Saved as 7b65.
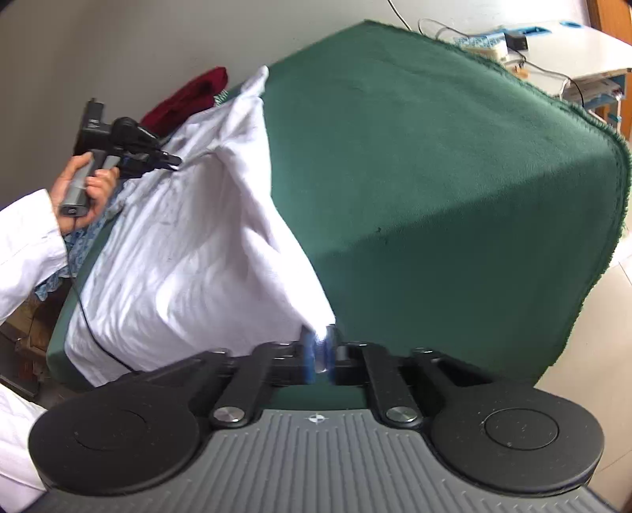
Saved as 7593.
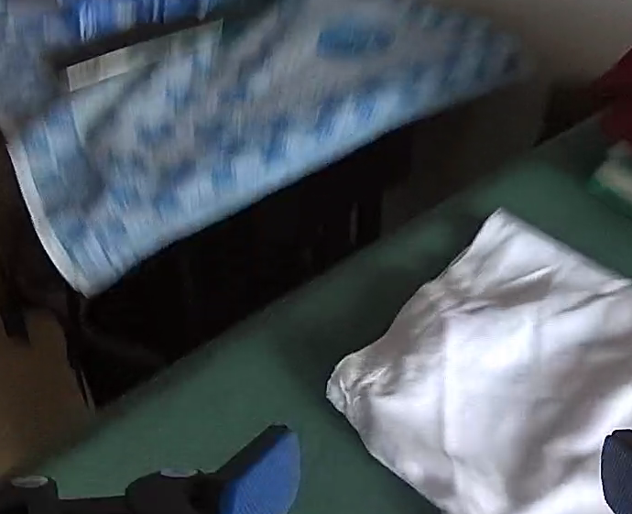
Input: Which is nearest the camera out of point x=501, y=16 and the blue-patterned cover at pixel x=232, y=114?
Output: The blue-patterned cover at pixel x=232, y=114
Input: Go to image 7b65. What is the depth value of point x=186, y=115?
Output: Roughly 55.0 cm
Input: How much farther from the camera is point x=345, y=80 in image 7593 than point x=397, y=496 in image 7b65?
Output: 48.4 cm
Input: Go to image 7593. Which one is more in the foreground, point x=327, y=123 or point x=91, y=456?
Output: Point x=91, y=456
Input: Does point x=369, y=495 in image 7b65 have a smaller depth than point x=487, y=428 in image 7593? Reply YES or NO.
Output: YES
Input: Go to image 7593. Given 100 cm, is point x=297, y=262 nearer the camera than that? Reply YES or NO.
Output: YES
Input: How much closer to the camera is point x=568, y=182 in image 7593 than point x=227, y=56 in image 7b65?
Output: 20.7 cm
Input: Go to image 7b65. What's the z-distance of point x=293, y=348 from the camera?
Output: Roughly 9.9 cm
